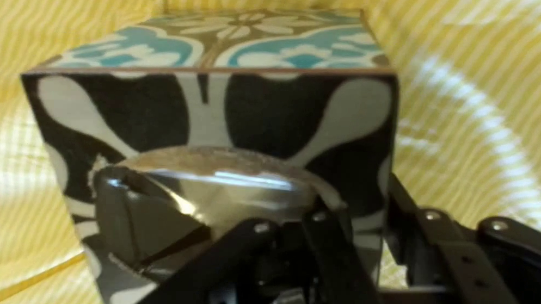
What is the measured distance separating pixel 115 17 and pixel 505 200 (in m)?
0.274

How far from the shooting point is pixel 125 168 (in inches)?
5.22

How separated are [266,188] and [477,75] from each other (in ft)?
0.457

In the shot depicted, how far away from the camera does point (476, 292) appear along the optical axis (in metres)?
0.084

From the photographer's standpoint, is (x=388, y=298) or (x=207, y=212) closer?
(x=388, y=298)

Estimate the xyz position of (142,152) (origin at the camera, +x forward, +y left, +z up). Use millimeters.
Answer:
(131, 42, 0)

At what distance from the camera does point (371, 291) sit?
8.6 centimetres

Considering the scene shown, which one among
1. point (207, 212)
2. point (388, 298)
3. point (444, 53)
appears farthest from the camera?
point (444, 53)

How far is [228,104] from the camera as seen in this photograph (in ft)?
0.389

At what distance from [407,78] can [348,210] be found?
3.96 inches

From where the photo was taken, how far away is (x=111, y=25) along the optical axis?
0.911 ft

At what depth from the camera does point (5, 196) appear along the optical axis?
34.1 centimetres

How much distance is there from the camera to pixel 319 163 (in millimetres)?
127

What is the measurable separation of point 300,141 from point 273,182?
0.62 inches

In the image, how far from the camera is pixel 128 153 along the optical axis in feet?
0.433

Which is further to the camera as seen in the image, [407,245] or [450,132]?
[450,132]

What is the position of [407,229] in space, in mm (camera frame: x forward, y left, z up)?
(129, -45, -25)

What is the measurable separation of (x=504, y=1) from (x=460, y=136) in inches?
2.76

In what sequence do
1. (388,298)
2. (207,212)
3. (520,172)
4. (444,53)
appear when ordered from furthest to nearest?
1. (520,172)
2. (444,53)
3. (207,212)
4. (388,298)

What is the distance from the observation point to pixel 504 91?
7.96 inches

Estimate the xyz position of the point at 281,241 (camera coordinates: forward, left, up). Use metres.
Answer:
(0.123, -0.003, -0.027)

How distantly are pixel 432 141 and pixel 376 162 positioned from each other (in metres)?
0.110

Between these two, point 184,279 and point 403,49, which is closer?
point 184,279
